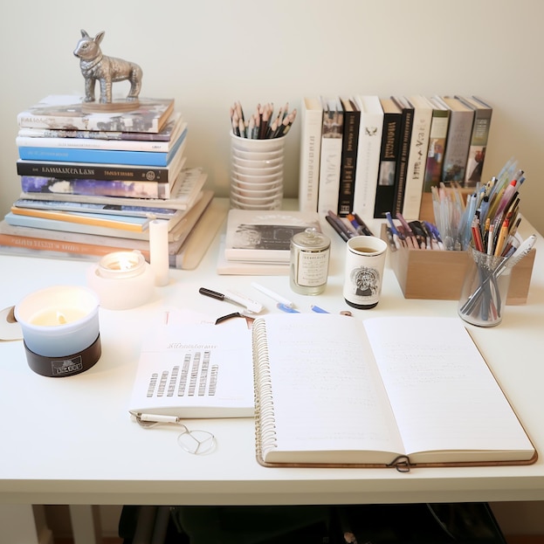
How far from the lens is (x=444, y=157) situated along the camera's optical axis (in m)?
1.23

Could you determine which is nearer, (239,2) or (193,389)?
(193,389)

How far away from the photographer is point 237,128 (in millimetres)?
1240

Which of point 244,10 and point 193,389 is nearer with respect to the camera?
point 193,389

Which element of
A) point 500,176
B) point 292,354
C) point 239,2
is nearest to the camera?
point 292,354

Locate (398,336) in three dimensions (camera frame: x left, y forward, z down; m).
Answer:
(-0.18, 0.89, 0.09)

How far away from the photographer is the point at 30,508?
103 centimetres

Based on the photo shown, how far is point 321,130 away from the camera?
1.21 metres

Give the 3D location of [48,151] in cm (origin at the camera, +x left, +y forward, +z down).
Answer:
(39, 109, -21)

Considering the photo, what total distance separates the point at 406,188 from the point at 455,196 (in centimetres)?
22

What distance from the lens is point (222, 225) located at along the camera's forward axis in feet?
4.13

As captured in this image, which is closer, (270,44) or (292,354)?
(292,354)

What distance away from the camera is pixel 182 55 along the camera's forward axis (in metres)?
1.28

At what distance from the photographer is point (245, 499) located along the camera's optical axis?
701 millimetres

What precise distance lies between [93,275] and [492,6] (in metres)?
0.92

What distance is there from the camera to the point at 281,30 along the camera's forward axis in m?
1.25

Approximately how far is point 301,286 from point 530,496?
449mm

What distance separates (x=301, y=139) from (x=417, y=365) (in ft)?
2.10

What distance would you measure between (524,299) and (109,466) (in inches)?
27.1

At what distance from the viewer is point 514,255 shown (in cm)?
90

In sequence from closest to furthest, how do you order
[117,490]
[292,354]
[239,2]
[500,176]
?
[117,490] < [292,354] < [500,176] < [239,2]

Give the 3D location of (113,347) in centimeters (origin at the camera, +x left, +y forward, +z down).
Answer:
(22, 87, 11)
